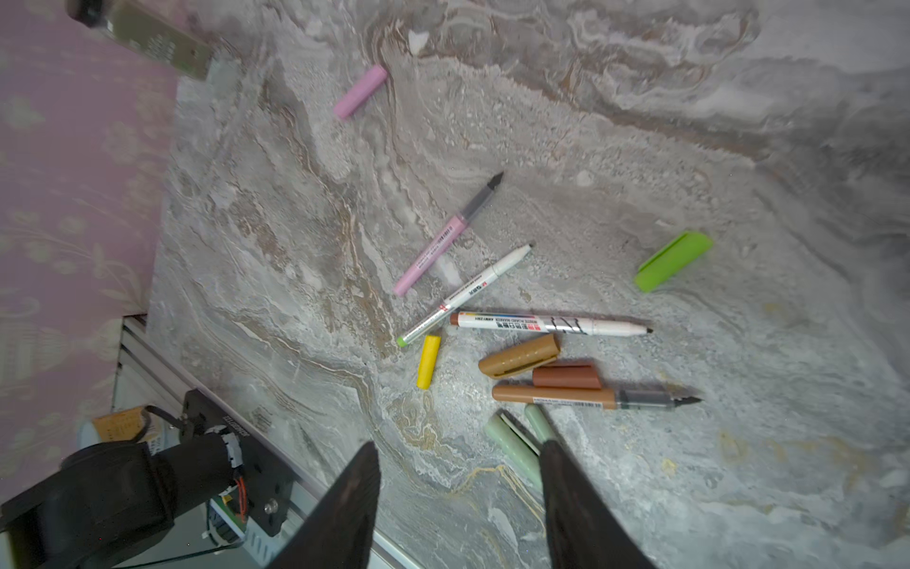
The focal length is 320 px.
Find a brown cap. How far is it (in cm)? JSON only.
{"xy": [535, 352], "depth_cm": 21.2}
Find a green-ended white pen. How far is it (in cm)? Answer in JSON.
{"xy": [481, 281], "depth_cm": 23.0}
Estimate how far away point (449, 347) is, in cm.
25.3
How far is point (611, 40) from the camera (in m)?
0.20
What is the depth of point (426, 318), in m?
0.25
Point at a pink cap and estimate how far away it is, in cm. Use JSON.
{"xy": [365, 87], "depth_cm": 27.7}
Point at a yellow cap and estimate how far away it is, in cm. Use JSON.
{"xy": [431, 342], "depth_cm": 24.9}
